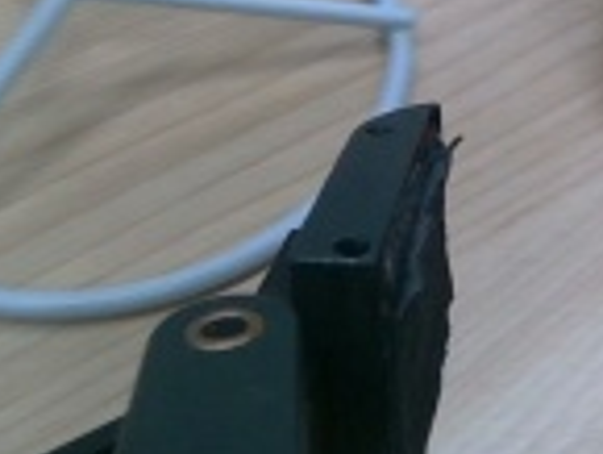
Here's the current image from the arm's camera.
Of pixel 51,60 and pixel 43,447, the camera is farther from pixel 51,60.
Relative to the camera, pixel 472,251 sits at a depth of 0.191 m.
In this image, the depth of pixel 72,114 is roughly 0.225 m.
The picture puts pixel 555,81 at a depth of 0.213 m.
